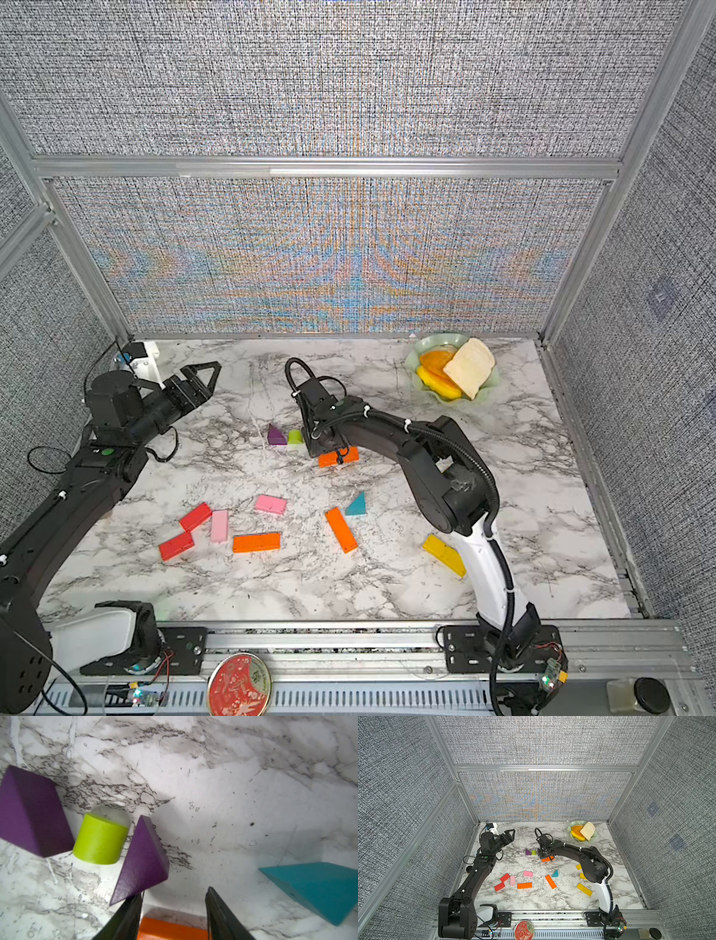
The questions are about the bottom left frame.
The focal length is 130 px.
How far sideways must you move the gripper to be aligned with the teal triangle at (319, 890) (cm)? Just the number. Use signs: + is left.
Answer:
-9.2
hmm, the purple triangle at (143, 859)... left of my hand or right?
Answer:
left
